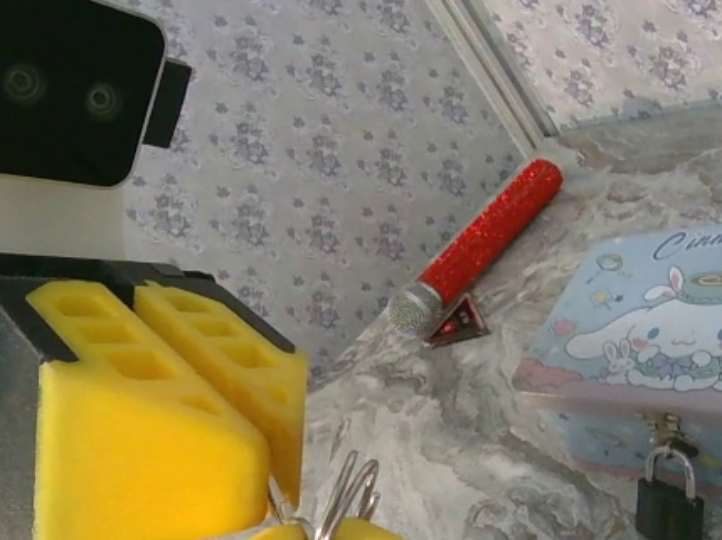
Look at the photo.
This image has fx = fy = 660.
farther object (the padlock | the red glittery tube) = red glittery tube
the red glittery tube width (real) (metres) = 0.04
